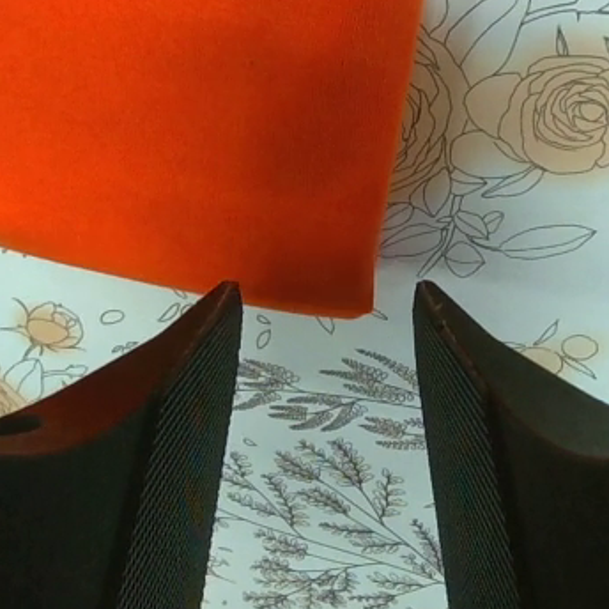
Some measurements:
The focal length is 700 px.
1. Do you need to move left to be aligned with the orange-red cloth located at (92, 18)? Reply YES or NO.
YES
